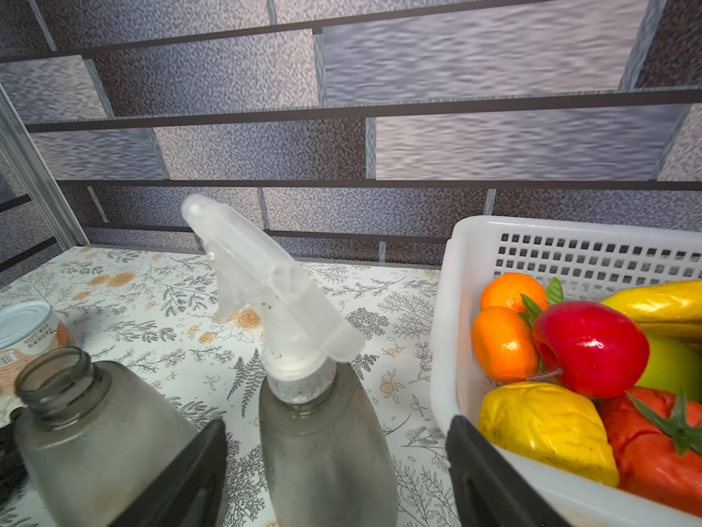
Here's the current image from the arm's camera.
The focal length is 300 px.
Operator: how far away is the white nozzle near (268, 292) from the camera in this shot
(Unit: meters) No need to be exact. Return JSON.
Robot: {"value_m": 0.10}
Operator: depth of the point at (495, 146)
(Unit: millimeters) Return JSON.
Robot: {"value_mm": 398}
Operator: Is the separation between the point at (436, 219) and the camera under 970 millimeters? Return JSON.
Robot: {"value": true}
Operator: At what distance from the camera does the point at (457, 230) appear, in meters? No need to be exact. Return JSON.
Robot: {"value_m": 0.32}
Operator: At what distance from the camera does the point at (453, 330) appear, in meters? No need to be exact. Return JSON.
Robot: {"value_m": 0.21}
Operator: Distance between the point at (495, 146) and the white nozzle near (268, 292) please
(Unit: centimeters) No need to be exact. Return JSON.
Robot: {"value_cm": 39}
